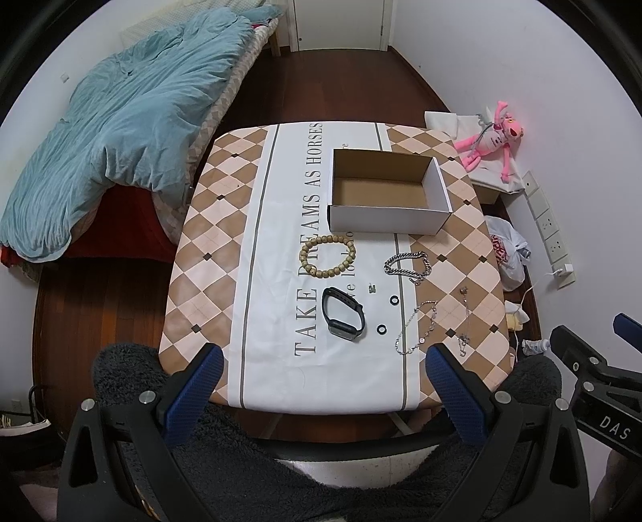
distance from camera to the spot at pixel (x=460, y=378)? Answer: 78 mm.
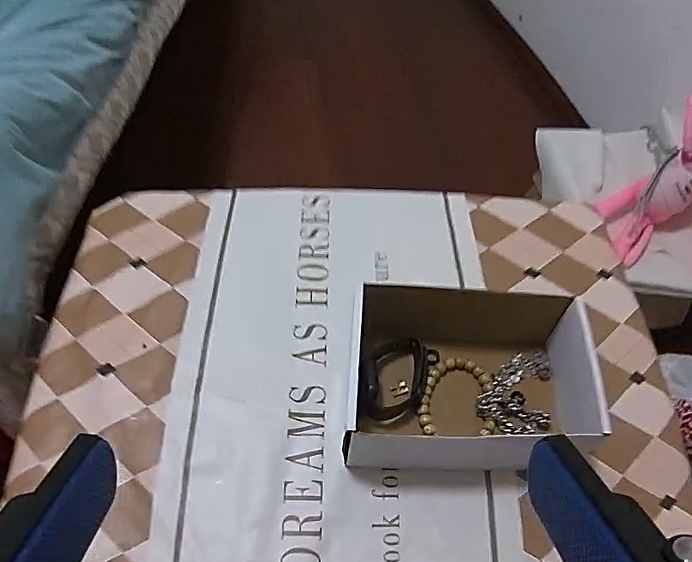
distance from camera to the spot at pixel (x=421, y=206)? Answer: 541 mm.
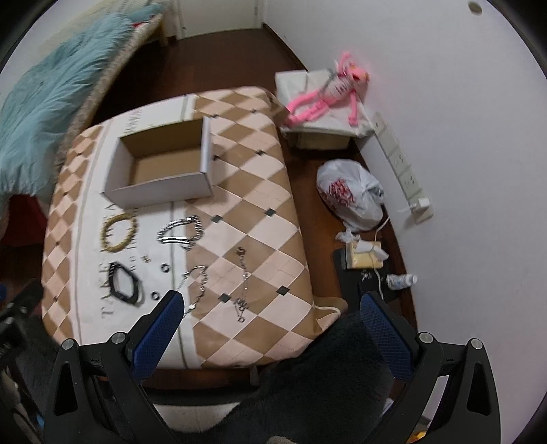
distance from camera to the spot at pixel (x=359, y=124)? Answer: 718 mm.
